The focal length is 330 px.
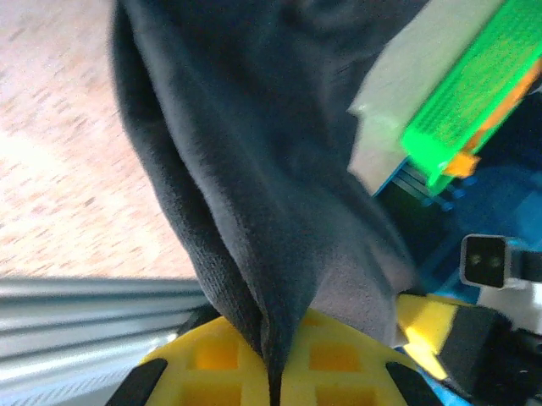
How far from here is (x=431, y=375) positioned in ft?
0.799

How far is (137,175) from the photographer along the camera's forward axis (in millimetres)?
226

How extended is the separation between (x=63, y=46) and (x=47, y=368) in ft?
0.924

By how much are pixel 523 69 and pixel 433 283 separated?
0.443 metres

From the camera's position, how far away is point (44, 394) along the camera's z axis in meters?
0.311

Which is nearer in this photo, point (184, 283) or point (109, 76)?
point (109, 76)

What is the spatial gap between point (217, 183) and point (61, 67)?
11.6 centimetres

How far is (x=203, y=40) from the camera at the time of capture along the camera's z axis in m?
0.173

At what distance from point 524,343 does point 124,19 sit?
308 millimetres

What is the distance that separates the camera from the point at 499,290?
0.255 m

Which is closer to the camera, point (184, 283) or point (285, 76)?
point (285, 76)

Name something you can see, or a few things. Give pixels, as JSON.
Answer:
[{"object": "dark fabric", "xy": [254, 169]}]

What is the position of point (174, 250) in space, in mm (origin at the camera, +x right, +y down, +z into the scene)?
(-92, 46, 316)

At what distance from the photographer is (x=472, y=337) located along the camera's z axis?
0.220m

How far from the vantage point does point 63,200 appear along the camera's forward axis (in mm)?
197

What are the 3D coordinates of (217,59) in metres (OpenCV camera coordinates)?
(-0.030, -0.080, 0.182)

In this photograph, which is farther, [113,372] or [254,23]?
[113,372]

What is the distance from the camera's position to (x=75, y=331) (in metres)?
0.288
